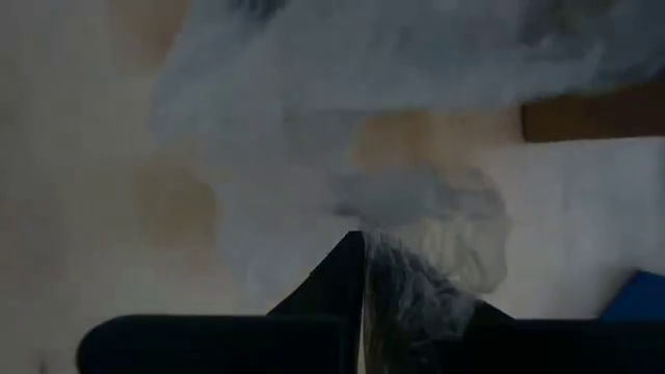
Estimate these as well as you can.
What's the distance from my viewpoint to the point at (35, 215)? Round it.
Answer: 17 cm
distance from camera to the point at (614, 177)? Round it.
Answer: 36 cm
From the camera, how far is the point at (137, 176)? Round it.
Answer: 19 cm
